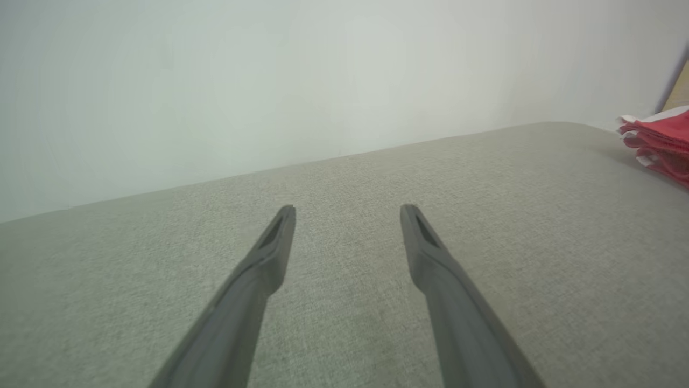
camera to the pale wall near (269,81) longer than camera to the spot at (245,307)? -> yes
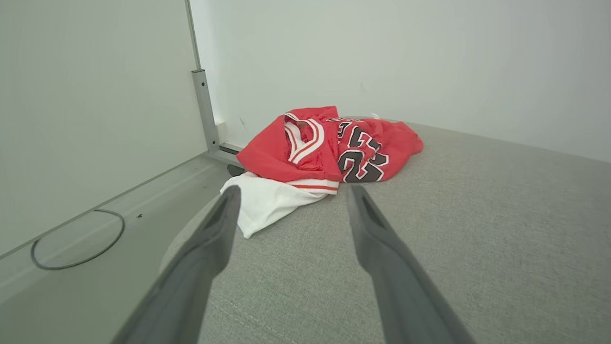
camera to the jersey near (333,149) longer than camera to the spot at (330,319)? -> yes
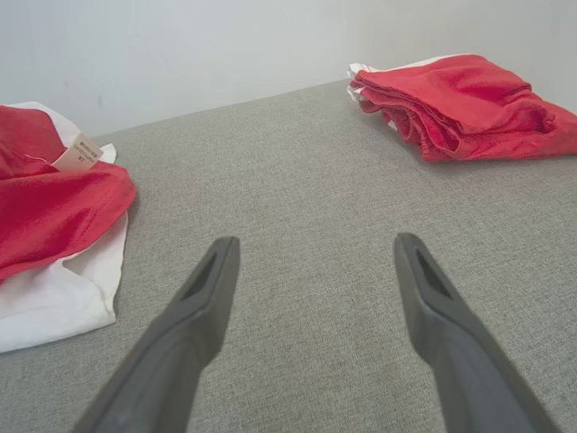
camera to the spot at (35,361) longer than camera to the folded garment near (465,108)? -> no
